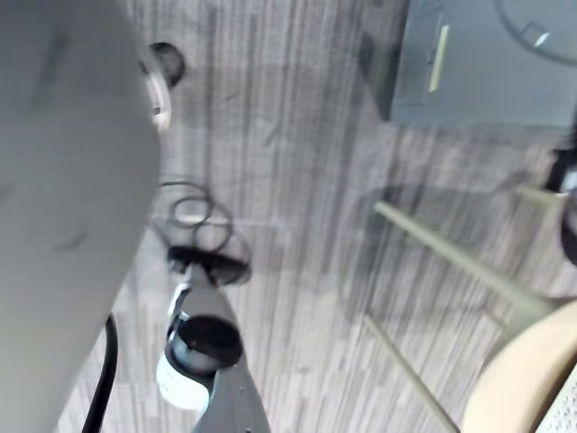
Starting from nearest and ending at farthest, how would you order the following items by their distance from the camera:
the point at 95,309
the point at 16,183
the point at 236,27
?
the point at 16,183, the point at 95,309, the point at 236,27

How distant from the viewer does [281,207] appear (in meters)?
0.722

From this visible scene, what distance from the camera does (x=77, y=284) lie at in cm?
9.4

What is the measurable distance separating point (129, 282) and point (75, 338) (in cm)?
69.9

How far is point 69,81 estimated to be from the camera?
90 mm

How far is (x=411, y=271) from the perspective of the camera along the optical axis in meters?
0.895

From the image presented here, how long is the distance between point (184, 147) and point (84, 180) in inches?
22.58

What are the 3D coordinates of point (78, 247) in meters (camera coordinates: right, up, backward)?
(-0.074, -0.008, -0.093)

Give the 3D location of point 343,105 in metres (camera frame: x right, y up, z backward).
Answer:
(0.115, 0.292, -0.669)

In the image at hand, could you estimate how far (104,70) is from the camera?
0.349ft

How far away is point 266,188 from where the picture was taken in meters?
0.698

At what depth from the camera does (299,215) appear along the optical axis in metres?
0.745

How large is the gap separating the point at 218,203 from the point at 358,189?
1.281 ft

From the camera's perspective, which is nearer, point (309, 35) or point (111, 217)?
point (111, 217)

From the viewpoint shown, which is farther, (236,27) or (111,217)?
(236,27)

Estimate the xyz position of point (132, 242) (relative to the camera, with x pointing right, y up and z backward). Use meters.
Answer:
(-0.083, -0.009, -0.138)

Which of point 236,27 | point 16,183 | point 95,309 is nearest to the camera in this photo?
point 16,183

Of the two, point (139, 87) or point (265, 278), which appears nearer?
point (139, 87)

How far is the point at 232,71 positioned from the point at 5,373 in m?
0.669

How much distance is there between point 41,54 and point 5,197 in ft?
0.146

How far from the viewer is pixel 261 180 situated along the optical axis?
2.261 feet

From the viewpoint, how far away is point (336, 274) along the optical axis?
32.65 inches

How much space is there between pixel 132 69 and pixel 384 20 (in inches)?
26.81
